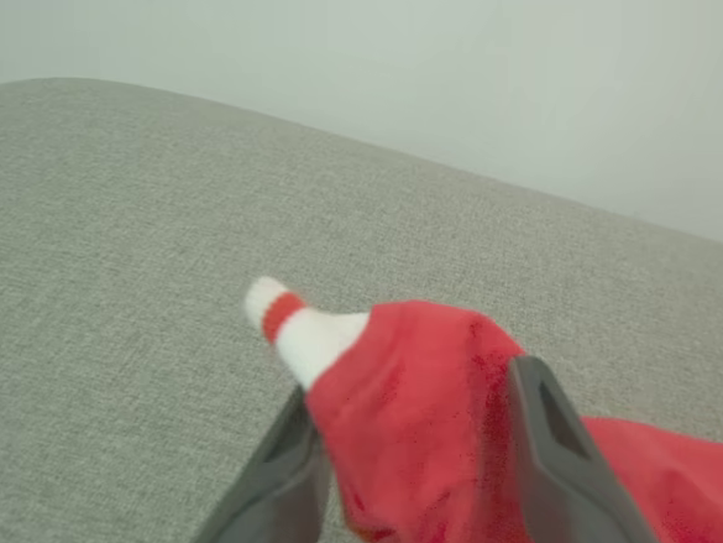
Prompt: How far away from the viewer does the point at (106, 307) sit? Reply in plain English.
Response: Somewhere near 21.9cm.

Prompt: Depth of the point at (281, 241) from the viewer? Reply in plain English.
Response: It's roughly 26.3cm from the lens.

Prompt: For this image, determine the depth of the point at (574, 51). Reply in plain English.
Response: Roughly 46.3cm.

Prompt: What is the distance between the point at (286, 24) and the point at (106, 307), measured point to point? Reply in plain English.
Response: ~36.0cm

